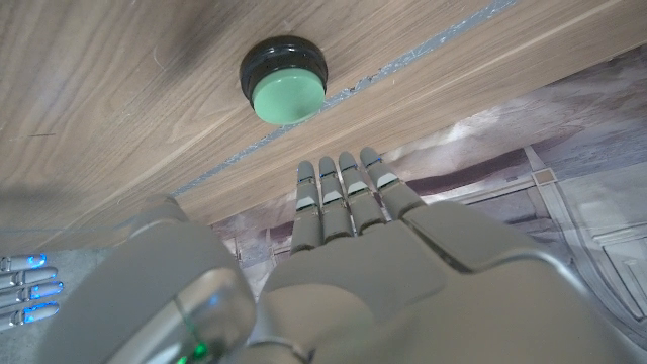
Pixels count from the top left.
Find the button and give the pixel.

x=284, y=81

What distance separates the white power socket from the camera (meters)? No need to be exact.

white power socket not found

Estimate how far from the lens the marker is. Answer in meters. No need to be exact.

can't see any marker

